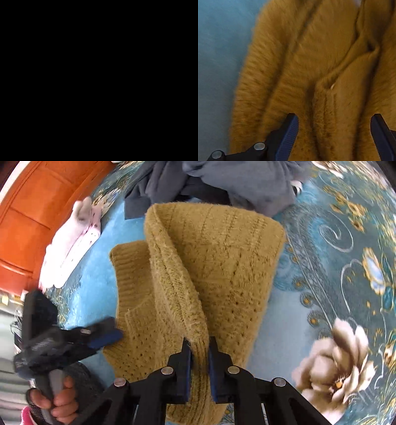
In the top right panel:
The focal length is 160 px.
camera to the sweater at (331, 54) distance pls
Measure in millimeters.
roughly 142 millimeters
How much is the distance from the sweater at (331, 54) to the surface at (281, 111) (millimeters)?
roughly 69 millimeters
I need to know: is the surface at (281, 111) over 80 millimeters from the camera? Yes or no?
yes
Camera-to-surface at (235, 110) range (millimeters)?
roughly 115 millimeters
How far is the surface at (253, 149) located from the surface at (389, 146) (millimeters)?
roughly 75 millimeters
